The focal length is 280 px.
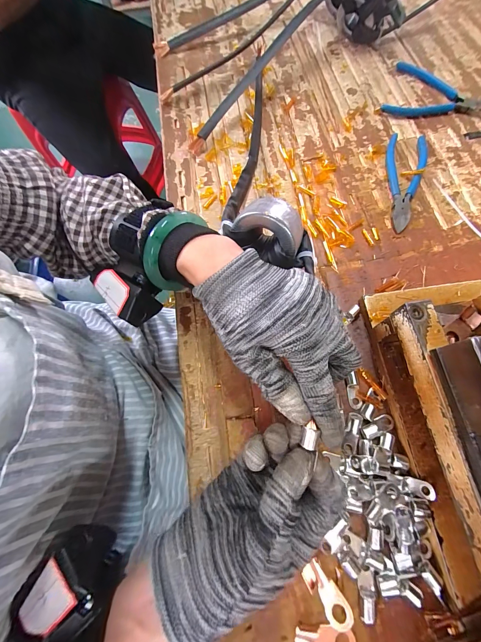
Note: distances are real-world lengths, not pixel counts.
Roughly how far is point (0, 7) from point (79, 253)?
2.040 ft

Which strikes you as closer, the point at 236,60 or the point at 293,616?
the point at 293,616

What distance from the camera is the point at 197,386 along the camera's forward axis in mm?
273

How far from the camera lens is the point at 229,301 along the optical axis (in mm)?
178

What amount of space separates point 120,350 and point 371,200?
0.36 meters

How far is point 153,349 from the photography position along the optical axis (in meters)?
0.39

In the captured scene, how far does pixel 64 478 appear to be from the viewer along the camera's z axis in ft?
0.72

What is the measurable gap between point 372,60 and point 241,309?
0.49 metres

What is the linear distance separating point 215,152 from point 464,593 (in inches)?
18.51

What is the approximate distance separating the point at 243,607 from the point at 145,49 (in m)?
1.07

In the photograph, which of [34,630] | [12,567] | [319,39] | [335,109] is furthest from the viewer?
[319,39]

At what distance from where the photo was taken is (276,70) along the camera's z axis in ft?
1.22

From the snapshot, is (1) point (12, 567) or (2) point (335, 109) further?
(2) point (335, 109)

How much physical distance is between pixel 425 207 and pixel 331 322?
242 millimetres

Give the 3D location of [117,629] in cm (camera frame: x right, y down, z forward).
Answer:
(-6.8, 17.3, 19.6)

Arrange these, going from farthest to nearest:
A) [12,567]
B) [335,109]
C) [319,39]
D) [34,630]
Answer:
[319,39] → [335,109] → [34,630] → [12,567]

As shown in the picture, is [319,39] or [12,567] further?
[319,39]

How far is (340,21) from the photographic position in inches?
14.27

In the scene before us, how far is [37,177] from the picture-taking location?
0.23 meters

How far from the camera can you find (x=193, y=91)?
1.226ft

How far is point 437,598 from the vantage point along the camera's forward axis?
0.695ft

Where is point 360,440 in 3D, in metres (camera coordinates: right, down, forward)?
(0.103, 0.096, 0.238)

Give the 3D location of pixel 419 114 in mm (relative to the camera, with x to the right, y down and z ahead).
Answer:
(254, -292, 325)
